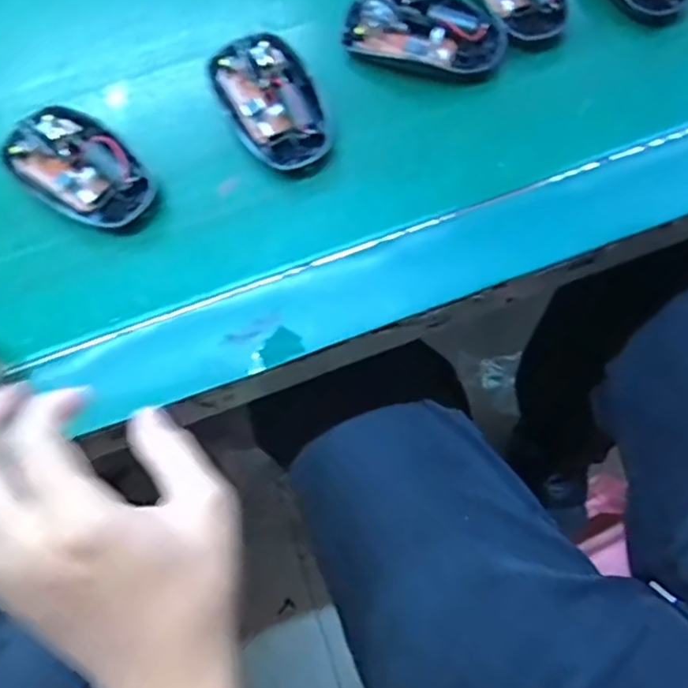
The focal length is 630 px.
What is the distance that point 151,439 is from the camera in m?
0.313

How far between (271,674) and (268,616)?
8.2cm

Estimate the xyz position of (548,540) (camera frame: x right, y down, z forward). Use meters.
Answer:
(0.155, 0.148, 0.461)

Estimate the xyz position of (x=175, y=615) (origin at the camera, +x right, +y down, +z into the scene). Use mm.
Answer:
(-71, 117, 281)

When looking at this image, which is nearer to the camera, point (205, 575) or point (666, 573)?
point (205, 575)

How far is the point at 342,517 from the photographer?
0.461 meters

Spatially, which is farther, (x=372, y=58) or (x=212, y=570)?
(x=372, y=58)

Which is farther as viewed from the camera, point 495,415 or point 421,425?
point 495,415

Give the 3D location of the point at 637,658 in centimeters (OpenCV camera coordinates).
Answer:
(19.3, 20.6, 39.7)

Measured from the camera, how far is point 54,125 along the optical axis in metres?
0.409

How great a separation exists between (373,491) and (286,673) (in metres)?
0.669

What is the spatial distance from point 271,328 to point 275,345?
11 mm

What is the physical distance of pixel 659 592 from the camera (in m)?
0.438

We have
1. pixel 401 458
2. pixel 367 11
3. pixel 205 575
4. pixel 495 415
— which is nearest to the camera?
pixel 205 575

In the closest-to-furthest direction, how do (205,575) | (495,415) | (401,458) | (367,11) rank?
(205,575), (367,11), (401,458), (495,415)

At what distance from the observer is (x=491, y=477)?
18.43 inches

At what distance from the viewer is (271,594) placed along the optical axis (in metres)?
1.029

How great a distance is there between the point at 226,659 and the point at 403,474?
19.2 centimetres

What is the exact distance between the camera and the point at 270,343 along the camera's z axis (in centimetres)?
36.6

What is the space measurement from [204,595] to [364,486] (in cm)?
18.5

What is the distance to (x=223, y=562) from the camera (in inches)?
11.47

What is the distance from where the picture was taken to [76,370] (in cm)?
37.2

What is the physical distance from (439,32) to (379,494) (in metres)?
0.314
